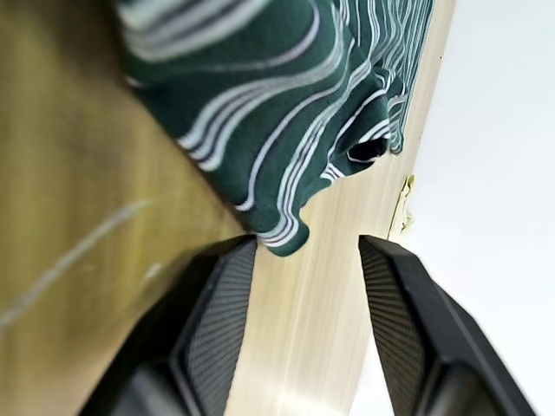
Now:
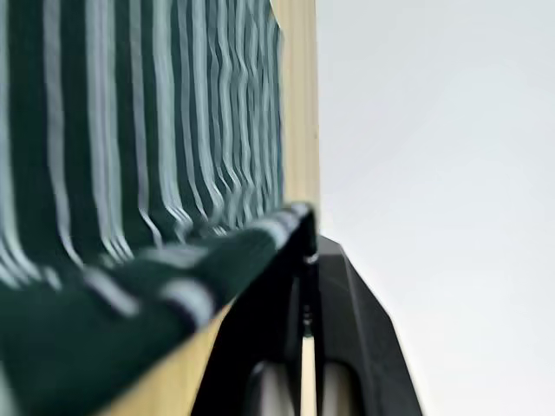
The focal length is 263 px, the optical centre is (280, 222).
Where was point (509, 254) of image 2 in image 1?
out of view
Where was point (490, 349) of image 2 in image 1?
out of view
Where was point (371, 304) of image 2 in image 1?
on the gripper
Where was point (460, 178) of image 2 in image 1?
out of view
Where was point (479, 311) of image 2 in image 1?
out of view
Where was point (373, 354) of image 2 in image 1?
on the gripper
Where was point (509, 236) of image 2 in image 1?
out of view
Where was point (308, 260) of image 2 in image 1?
on the gripper
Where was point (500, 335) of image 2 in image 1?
out of view
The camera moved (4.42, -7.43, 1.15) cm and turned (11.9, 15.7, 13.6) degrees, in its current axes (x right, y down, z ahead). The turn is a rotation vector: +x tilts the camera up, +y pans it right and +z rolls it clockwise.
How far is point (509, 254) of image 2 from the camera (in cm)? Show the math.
In image 1: out of view, so can't triangulate
Depth ≈ 53.4 cm
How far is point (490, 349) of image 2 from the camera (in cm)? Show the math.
In image 1: out of view, so can't triangulate
Depth ≈ 56.9 cm
